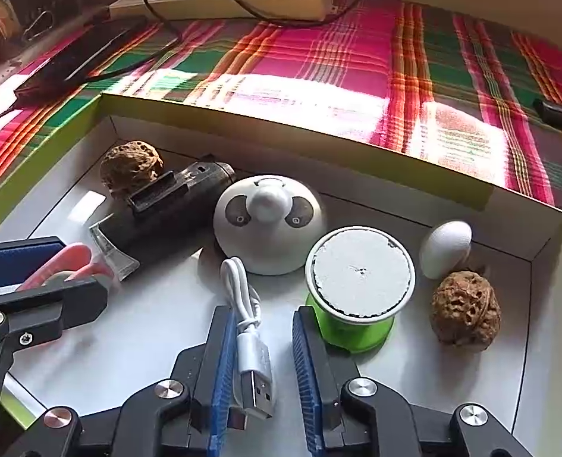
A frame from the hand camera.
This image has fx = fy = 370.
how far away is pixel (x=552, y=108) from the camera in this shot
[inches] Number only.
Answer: 8.4
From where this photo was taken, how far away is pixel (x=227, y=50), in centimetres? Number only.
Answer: 27.5
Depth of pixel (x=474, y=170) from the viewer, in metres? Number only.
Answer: 0.182
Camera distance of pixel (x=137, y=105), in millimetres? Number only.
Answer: 176
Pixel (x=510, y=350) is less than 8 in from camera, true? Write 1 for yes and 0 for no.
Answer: 1
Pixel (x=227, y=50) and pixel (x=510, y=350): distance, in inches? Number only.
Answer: 11.2
